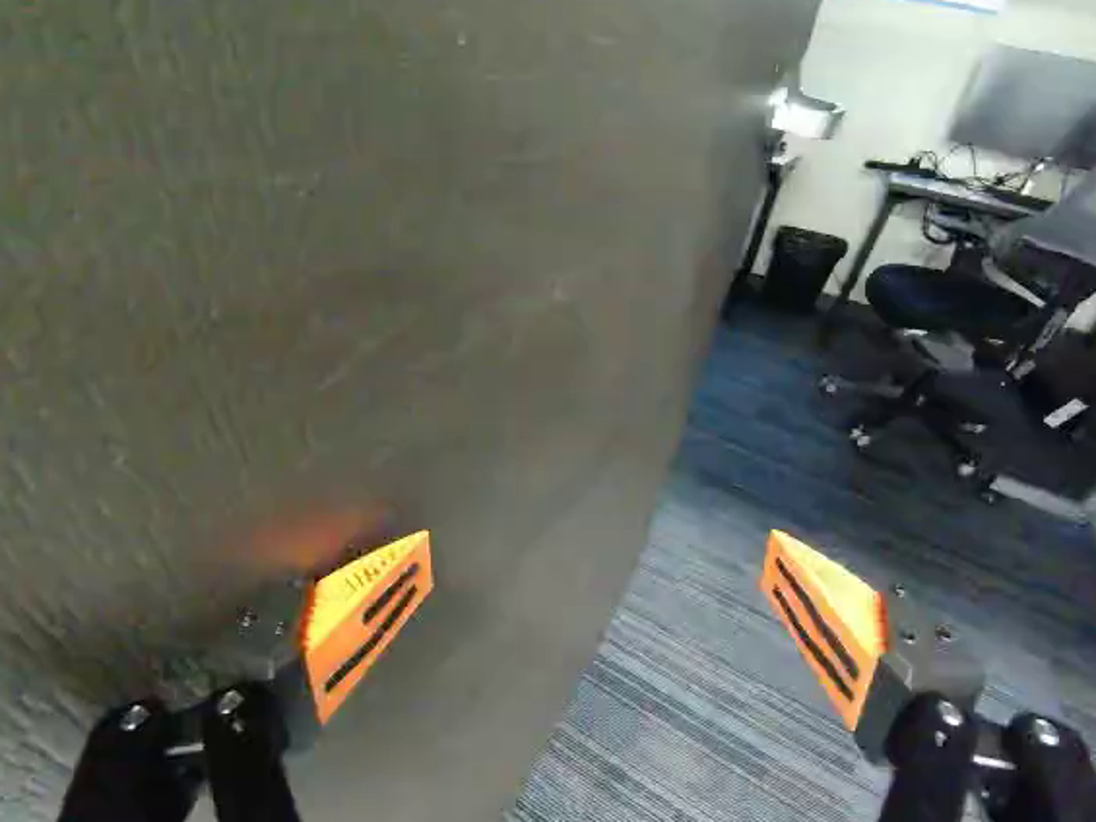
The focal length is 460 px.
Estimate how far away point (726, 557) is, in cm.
125.5
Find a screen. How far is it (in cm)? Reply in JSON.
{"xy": [1038, 109], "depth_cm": 185.2}
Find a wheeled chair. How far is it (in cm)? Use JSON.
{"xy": [932, 303], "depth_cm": 150.4}
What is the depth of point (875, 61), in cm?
209.9
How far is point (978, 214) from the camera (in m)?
1.996
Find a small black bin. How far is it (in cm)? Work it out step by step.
Pixel: (800, 268)
Endpoints: (769, 263), (827, 278)
Size in pixels = √((827 − 769)² + (278 − 263)²) = 60 px
True size ≈ 32.5 cm
Depth = focal length × true size ÷ size in pixels = 460 × 32.5 ÷ 60 = 249.2 cm
